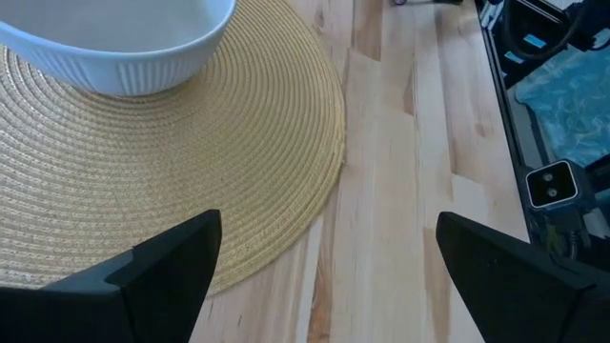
(1) What is the projected distance from the fingertips to the round woven yellow placemat at (119, 165) along the approach direction (m)? No need to be exact. Format: JSON
Solution: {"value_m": 0.10}
(2) From the wrist camera, does the round woven yellow placemat at (119, 165) show up left or right of the gripper? Format: JSON
Solution: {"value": "left"}
